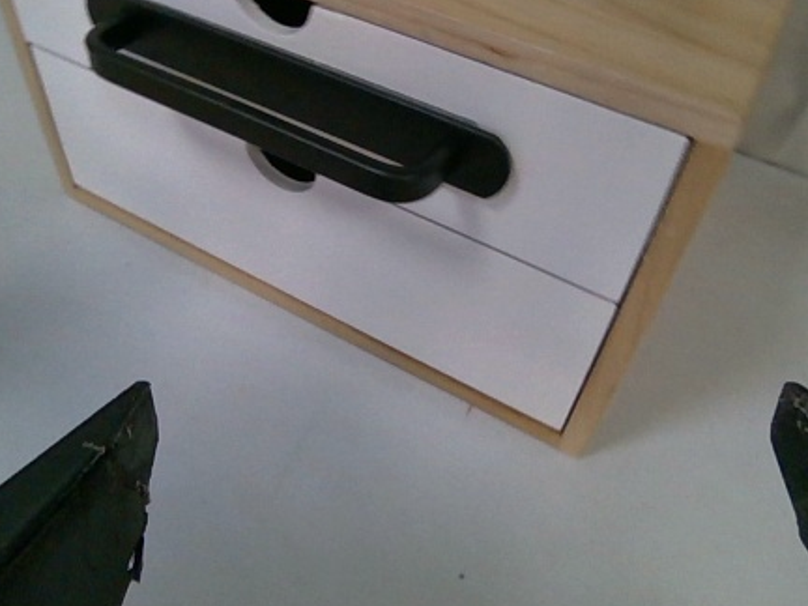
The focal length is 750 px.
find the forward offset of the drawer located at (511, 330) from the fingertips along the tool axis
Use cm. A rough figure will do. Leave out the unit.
18
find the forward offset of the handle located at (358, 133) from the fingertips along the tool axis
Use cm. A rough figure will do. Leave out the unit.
17
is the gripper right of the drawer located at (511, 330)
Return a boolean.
false
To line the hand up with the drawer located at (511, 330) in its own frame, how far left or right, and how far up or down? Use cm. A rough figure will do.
right 4; down 13
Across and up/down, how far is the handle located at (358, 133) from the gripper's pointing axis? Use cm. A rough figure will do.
left 2; down 3
